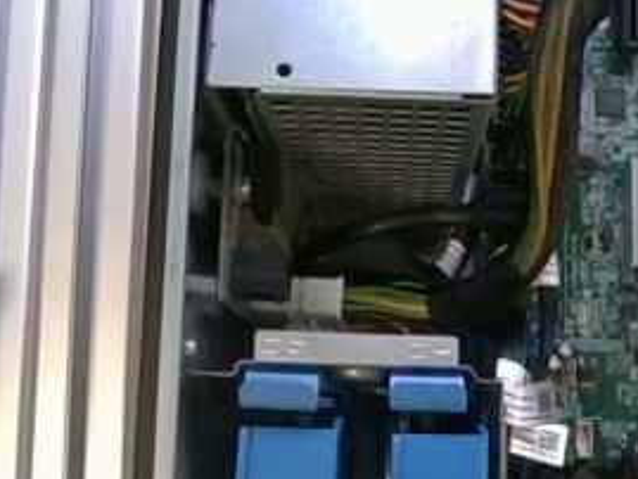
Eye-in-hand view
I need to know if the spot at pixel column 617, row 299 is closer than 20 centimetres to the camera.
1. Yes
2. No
2
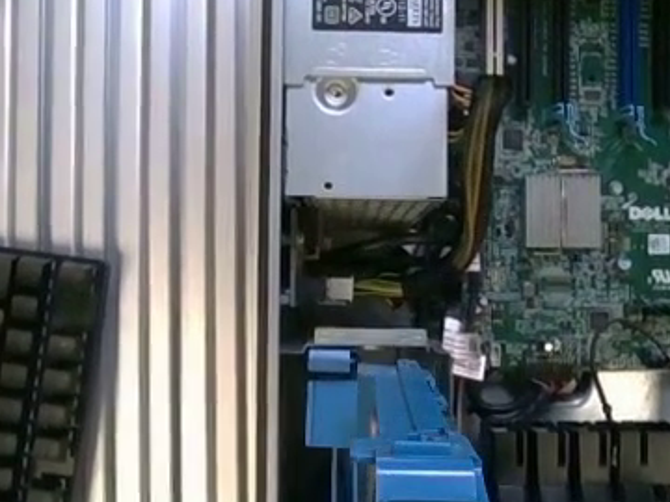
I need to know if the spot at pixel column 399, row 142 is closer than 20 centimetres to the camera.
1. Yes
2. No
2
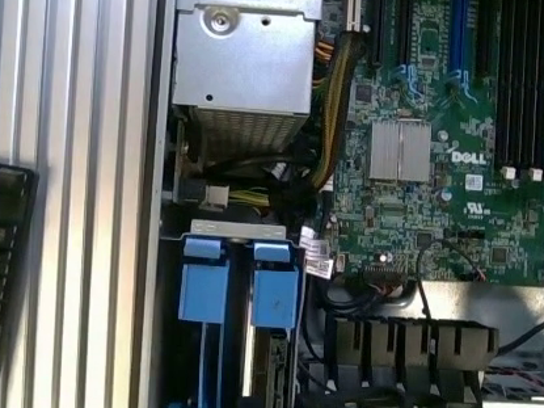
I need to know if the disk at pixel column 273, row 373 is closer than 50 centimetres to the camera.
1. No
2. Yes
2
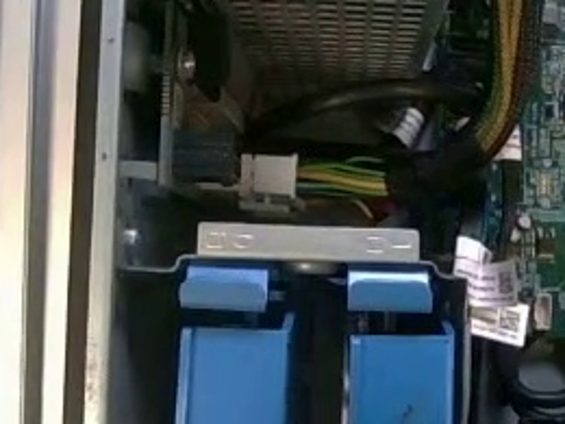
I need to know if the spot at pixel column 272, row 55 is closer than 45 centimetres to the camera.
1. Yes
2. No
1
